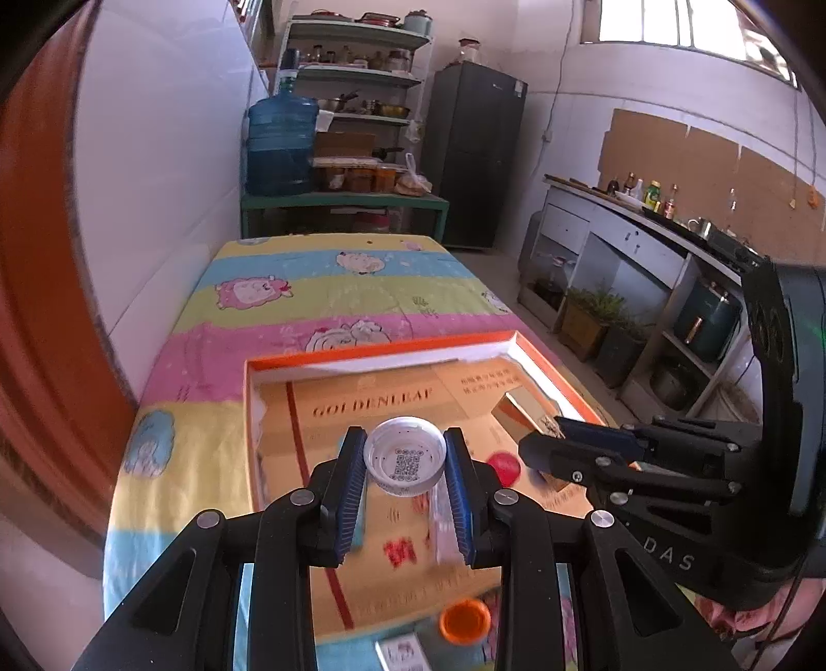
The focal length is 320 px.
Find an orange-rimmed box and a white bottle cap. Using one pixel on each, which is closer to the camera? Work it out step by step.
Orange-rimmed box: pixel (382, 356), depth ~ 31.0 cm
White bottle cap: pixel (403, 454), depth ~ 11.4 cm
Compare the depths: 11.4 < 31.0
Closer to the camera: white bottle cap
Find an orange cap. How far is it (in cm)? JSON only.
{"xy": [464, 620], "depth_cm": 14.2}
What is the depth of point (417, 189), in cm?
115.0
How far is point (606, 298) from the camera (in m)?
1.286
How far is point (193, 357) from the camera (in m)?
0.290
